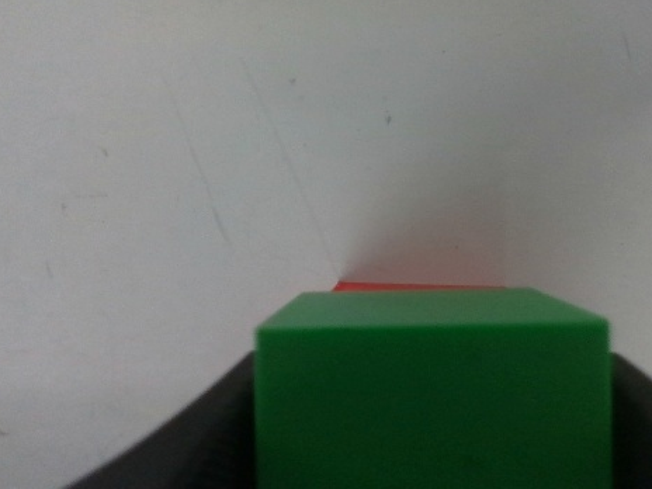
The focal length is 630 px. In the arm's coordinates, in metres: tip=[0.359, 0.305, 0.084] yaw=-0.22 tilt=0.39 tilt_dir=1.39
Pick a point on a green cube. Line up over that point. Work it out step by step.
Green cube: at (434, 389)
Going straight down, the gripper lands at: (427, 404)
Error right in the image ≈ 0.000 m
Error up in the image ≈ 0.007 m
Image right, in the arm's axes = (cos(yaw), sin(yaw)) = (cos(-0.22), sin(-0.22)) = (0.976, -0.218)
Image up, in the arm's axes = (-sin(yaw), cos(yaw)) = (0.218, 0.976)
Move = error right × image right + error up × image up = 0.000 × (0.976, -0.218) + 0.007 × (0.218, 0.976) = (0.002, 0.007) m
New position = tip + move = (0.359, 0.305) + (0.002, 0.007) = (0.361, 0.312) m
Length of the move = √(0.002² + 0.007²) = 0.007 m
Lined up to begin with (within 0.02 m)? 0.007 < 0.02, so yes
